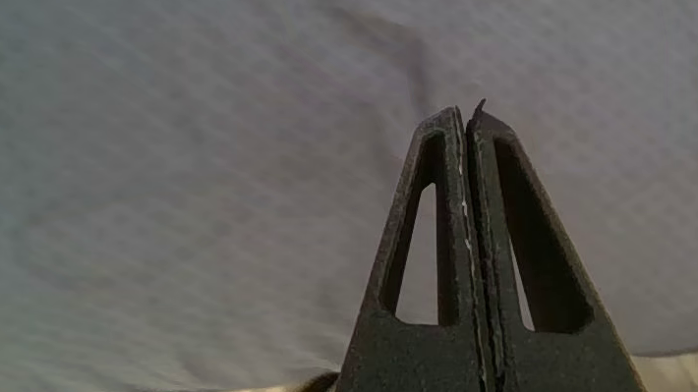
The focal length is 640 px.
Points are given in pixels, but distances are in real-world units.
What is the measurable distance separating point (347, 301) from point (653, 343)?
11.6 cm

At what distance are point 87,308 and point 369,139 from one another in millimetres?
106

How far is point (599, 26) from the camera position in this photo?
0.729ft

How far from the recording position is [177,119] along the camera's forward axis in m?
0.205

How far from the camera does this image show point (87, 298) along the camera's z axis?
21.5cm

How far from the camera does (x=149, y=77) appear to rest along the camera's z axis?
20.3 cm

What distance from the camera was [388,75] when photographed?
212 mm

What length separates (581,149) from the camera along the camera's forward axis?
0.223 metres

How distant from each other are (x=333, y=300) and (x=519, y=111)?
9.4 centimetres

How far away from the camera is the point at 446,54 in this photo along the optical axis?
0.214 meters

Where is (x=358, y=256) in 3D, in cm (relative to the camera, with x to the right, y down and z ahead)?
(0.4, 2.1, 22.7)

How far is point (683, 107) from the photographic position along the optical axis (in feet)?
0.746

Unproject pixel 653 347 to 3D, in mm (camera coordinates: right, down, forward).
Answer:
(115, 57, 236)

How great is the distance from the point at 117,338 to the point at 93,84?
86 millimetres

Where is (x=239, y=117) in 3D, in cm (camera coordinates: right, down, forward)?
(-3.4, -2.5, 20.8)

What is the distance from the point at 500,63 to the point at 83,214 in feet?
0.471

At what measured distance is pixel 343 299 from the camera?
0.767 feet

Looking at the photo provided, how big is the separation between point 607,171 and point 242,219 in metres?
0.130
